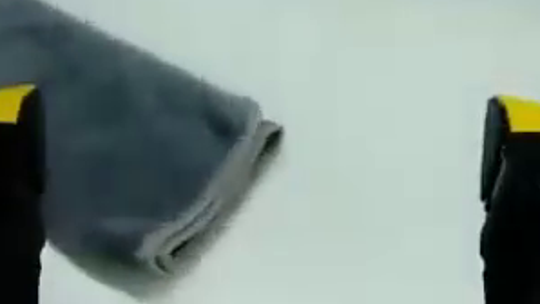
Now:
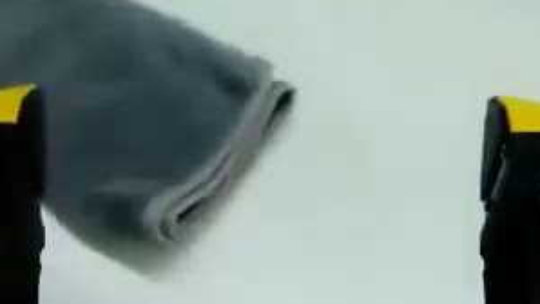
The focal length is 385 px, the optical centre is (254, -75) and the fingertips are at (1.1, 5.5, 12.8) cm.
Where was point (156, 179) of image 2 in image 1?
[150, 217]
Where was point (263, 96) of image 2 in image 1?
[252, 137]
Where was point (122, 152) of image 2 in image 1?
[117, 193]
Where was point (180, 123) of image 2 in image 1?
[172, 166]
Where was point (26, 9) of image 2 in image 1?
[23, 57]
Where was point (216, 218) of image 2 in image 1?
[208, 251]
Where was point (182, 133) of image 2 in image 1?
[174, 175]
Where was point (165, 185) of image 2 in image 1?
[159, 223]
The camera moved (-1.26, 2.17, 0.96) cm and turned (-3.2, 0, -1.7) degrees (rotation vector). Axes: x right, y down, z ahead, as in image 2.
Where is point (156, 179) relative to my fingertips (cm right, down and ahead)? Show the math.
In image 1: (150, 217)
Lens distortion: too large to triangulate
Estimated depth ≈ 15.8 cm
Right of the camera ≈ -4.9 cm
Down from the camera ≈ 12.8 cm
From the fingertips = (right, down, depth) − fingertips = (-4.9, 12.8, 15.8) − (1.1, 5.5, 12.8) = (-6.0, 7.3, 3.0) cm
Between the fingers? no
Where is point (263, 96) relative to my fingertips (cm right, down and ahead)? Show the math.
In image 1: (252, 137)
Lens distortion: too large to triangulate
Estimated depth ≈ 24.1 cm
Right of the camera ≈ 0.6 cm
Down from the camera ≈ 11.6 cm
From the fingertips = (right, down, depth) − fingertips = (0.6, 11.6, 24.1) − (1.1, 5.5, 12.8) = (-0.5, 6.1, 11.3) cm
Between the fingers? no
